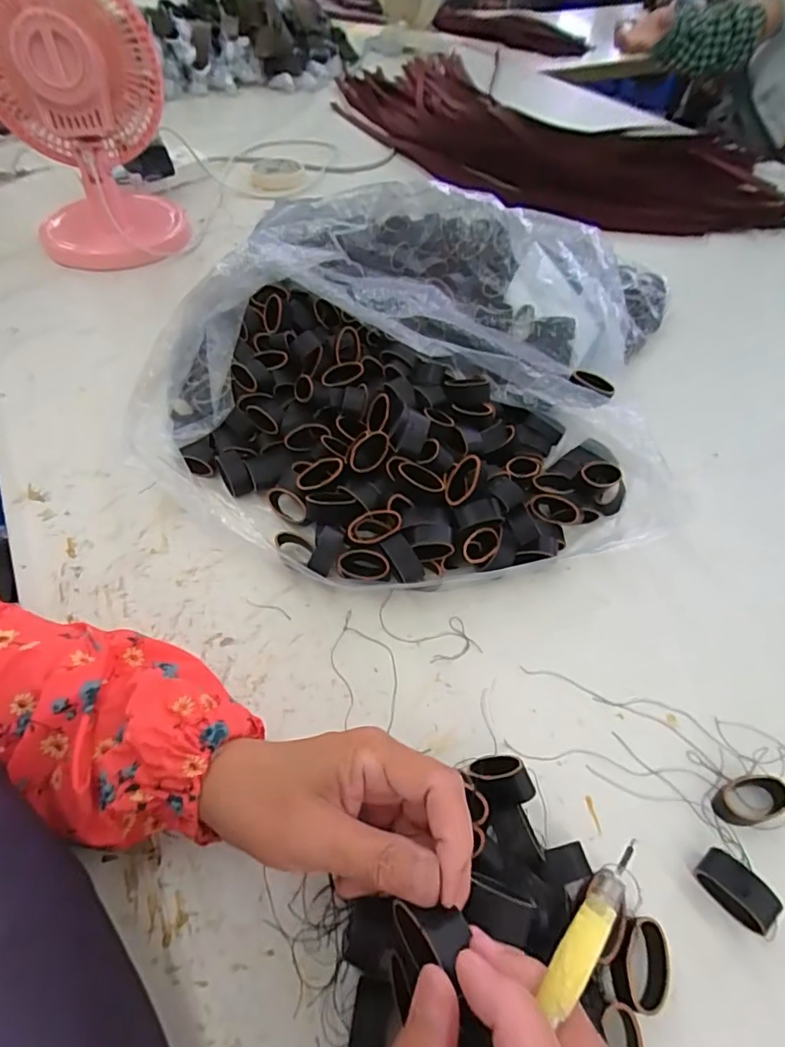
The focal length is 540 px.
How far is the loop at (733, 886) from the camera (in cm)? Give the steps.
Opposite edges: (702, 857), (775, 924)
Physical span ≈ 5.3 cm
Span in pixels = √((775 - 702)² + (924 - 857)²) = 99 px
Distance = focal length × physical span / span in pixels = 540 × 5.3 / 99 = 28.9 cm
